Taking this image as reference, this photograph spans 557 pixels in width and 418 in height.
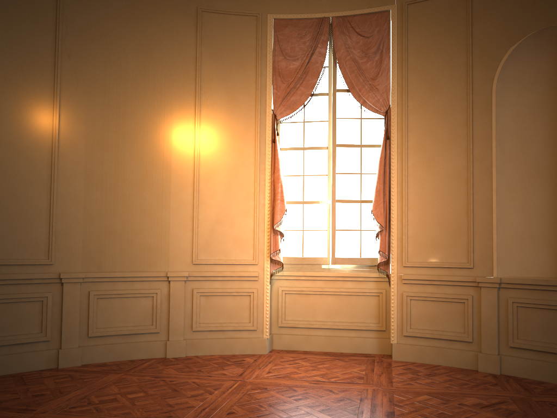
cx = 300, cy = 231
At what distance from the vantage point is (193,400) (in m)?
3.58

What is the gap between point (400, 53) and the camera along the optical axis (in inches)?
202

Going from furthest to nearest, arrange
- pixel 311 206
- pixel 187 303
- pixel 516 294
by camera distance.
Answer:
1. pixel 311 206
2. pixel 187 303
3. pixel 516 294

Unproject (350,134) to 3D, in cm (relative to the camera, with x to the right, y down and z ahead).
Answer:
(55, -108, 539)

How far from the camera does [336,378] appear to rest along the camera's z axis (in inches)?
167

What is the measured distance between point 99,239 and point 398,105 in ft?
11.1

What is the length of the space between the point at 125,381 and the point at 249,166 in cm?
251

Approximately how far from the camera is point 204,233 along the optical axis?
5.21m

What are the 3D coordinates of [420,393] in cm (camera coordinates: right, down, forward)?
(95, 128, 382)

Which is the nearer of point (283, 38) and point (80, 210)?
point (80, 210)

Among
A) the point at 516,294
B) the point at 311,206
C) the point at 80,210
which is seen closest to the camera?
the point at 516,294

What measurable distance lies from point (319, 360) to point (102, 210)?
8.75 ft

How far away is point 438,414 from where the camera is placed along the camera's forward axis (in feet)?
10.9

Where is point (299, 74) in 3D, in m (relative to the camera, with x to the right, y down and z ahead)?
(-0.01, -1.72, 5.30)

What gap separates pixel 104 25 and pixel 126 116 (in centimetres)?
93

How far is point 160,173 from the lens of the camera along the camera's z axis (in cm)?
510

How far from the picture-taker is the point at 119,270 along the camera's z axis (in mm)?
4894

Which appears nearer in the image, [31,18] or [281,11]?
[31,18]

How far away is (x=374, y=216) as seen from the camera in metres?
5.06

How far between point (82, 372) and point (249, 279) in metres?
1.83

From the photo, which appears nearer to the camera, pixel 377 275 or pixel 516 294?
pixel 516 294

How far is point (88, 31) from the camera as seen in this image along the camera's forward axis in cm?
481

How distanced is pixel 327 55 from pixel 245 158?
1464 mm
